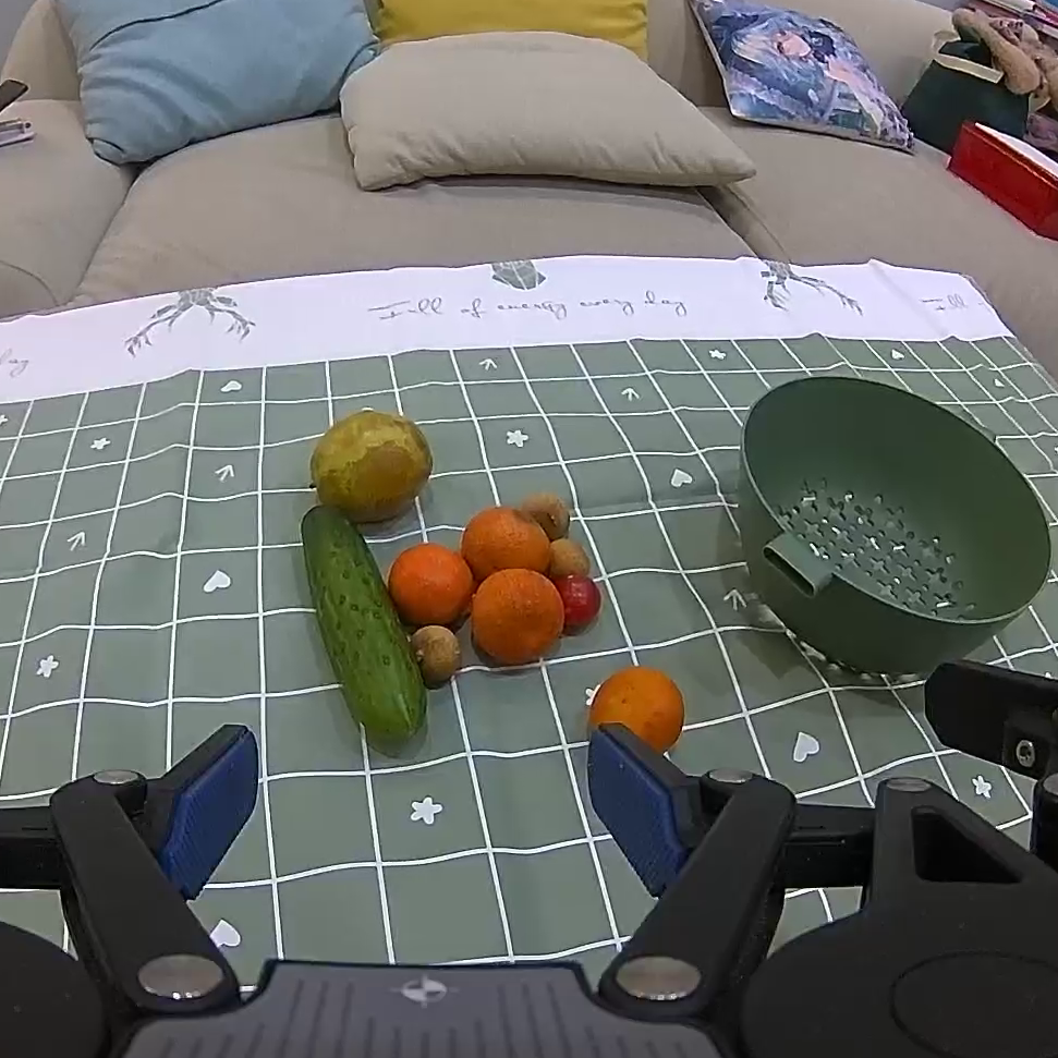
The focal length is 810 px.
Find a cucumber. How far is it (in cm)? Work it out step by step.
Pixel: (366, 643)
Edge pixels: (322, 641), (394, 612)
Apparent size = sqrt((394 - 322)**2 + (641 - 612)**2) = 78 px
True size ~ 3.8 cm
Distance = focal length * true size / apparent size = 810 * 3.8 / 78 = 39.5 cm
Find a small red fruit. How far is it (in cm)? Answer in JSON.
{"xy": [579, 593], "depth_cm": 41.0}
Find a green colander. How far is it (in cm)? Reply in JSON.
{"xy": [894, 539], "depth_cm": 46.2}
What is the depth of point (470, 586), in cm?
41.2
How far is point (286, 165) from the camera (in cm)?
89.9
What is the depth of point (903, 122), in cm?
102.4
